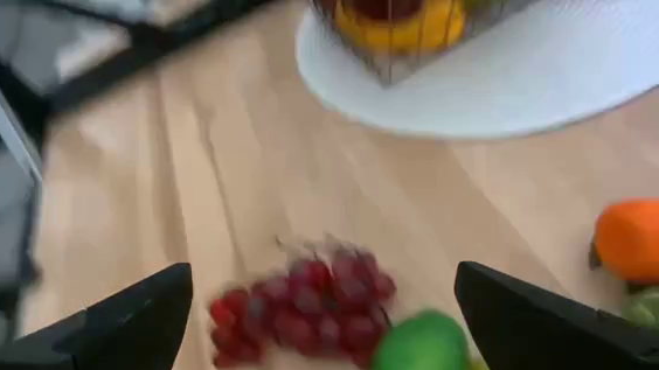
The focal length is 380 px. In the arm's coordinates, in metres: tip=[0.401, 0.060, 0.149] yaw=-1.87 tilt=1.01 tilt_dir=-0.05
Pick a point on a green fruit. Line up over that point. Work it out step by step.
Green fruit: pixel (418, 369)
Spot straight below the gripper: (387, 362)
Error right in the picture ≈ 0.015 m
Error up in the picture ≈ -0.006 m
Picture right, in the arm's axes = (cos(yaw), sin(yaw)) = (cos(-1.87), sin(-1.87)) = (-0.295, -0.956)
Picture up, in the arm's axes = (-sin(yaw), cos(yaw)) = (0.956, -0.295)
Move = error right * picture right + error up * picture up = 0.015 * (-0.295, -0.956) + (-0.006) * (0.956, -0.295) = (-0.010, -0.013) m
Goal = tip + move = (0.401, 0.060) + (-0.010, -0.013) = (0.391, 0.047) m
Length of the move = sqrt((-0.010)^2 + (-0.013)^2) = 0.016 m
Already lined up (within 0.02 m)? 0.016 < 0.02, so yes
